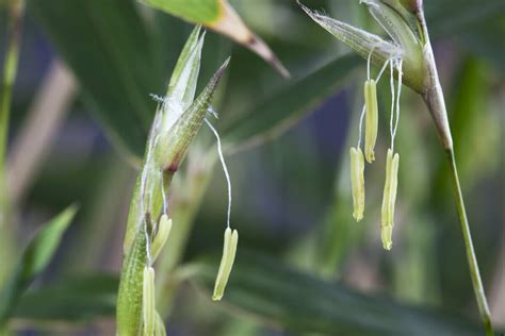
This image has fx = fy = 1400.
1. Can you estimate how long the drooping flower cluster at pixel (x=370, y=152) is? Reply in plain English.
Taking its longest dimension, the drooping flower cluster at pixel (x=370, y=152) measures about 12 millimetres.
2. I need the width of the drooping flower cluster at pixel (x=370, y=152). Reply in plain English.
The true width of the drooping flower cluster at pixel (x=370, y=152) is 3 millimetres.
3. Could you estimate how far the pale yellow anther at pixel (x=389, y=199) is from the camera? Reply in plain English.
The z-distance from the camera to the pale yellow anther at pixel (x=389, y=199) is 93 millimetres.
4. Next, the distance between the drooping flower cluster at pixel (x=370, y=152) and the pale yellow anther at pixel (x=389, y=199). Reply in plain English.
Between the drooping flower cluster at pixel (x=370, y=152) and the pale yellow anther at pixel (x=389, y=199), the distance is 3 millimetres.
